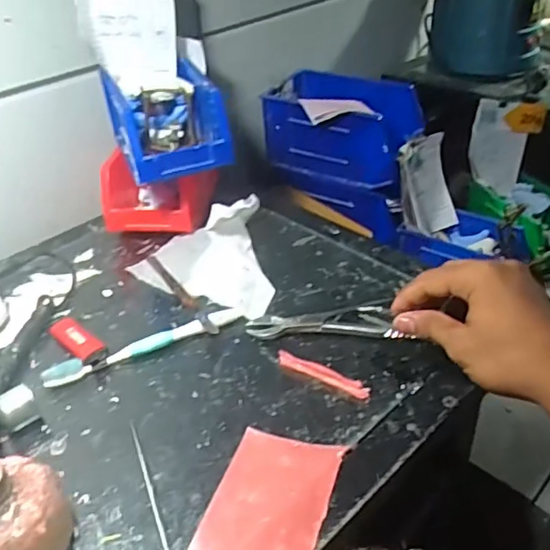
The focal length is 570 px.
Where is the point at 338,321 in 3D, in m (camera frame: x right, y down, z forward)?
(0.059, 0.043, 0.528)

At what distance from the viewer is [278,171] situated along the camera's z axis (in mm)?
896

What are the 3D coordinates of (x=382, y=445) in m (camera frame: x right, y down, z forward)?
(0.080, 0.127, 0.426)

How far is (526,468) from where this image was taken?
1.985 feet

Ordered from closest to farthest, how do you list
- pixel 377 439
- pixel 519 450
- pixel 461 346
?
pixel 461 346, pixel 377 439, pixel 519 450

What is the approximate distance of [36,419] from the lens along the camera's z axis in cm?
45.7

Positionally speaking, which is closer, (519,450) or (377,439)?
(377,439)

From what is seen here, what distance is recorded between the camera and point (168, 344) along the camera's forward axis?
0.517 m

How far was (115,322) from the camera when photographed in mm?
553

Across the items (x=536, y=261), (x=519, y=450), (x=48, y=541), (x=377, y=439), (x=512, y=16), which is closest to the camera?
(x=48, y=541)

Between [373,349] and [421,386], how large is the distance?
0.056 m

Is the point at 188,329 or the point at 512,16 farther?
the point at 512,16

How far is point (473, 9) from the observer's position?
95.3 centimetres

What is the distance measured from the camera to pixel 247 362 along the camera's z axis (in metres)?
0.499

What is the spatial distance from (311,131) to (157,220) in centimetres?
30.3

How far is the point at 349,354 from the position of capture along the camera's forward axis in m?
0.503

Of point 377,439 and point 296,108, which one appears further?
point 296,108

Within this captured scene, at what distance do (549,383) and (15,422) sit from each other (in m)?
0.381

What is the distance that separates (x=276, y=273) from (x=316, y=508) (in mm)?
268

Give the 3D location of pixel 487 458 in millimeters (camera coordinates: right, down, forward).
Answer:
(236, 204, 633)

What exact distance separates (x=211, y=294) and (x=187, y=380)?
103mm

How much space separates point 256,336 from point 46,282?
0.254 metres

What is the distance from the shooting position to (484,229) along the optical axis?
2.612 ft
